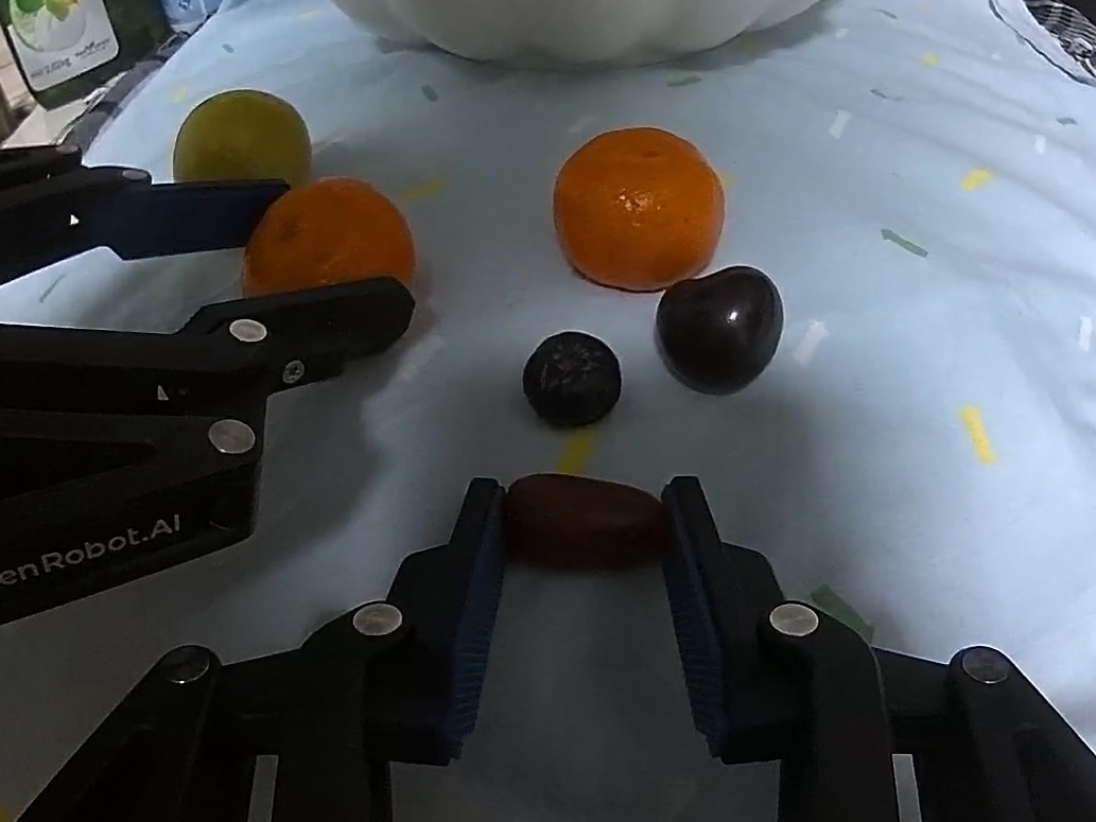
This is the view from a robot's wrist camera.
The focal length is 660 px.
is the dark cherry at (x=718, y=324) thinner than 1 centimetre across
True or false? false
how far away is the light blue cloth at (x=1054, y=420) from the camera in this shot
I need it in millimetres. 134
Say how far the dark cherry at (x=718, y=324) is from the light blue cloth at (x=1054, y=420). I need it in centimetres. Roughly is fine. 9
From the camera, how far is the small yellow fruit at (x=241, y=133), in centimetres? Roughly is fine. 17
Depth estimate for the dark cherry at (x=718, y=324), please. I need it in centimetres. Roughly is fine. 14
